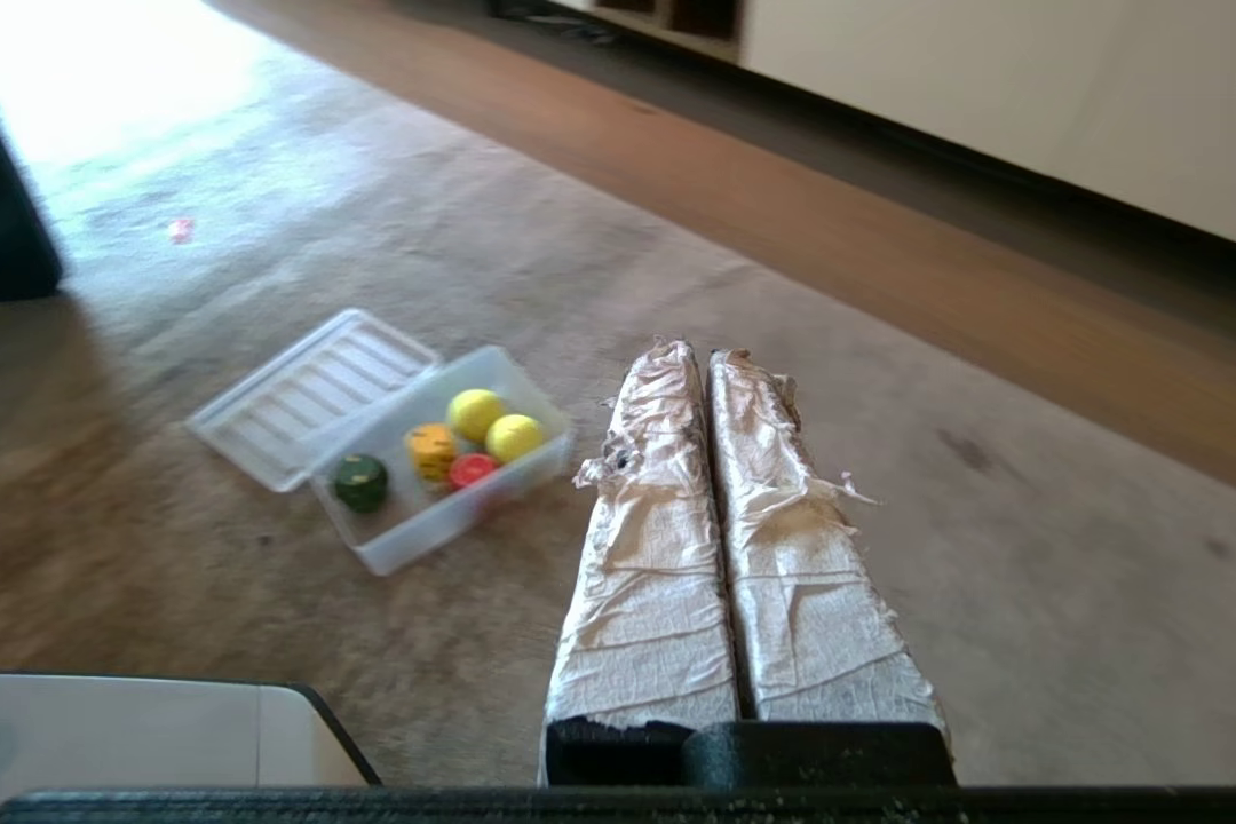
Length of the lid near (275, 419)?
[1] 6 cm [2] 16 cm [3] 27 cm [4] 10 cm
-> 3
